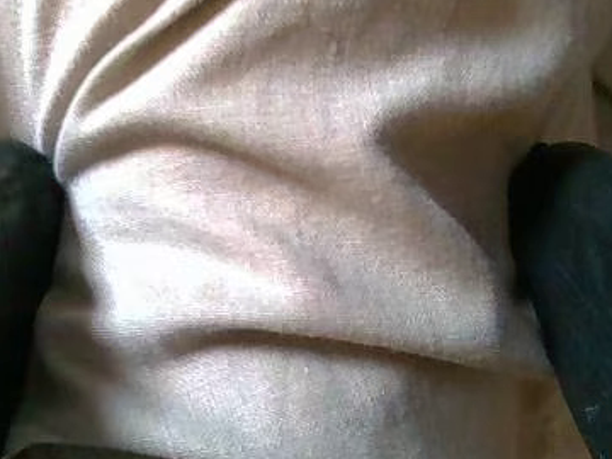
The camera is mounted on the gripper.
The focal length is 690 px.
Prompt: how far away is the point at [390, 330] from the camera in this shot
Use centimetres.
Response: 7.3 cm

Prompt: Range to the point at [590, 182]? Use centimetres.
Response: 8.2 cm

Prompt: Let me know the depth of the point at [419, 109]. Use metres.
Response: 0.074 m

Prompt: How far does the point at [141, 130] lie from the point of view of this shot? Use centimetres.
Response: 7.9 cm

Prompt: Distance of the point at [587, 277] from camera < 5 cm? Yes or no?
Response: no

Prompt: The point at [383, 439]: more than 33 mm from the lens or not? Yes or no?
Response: yes

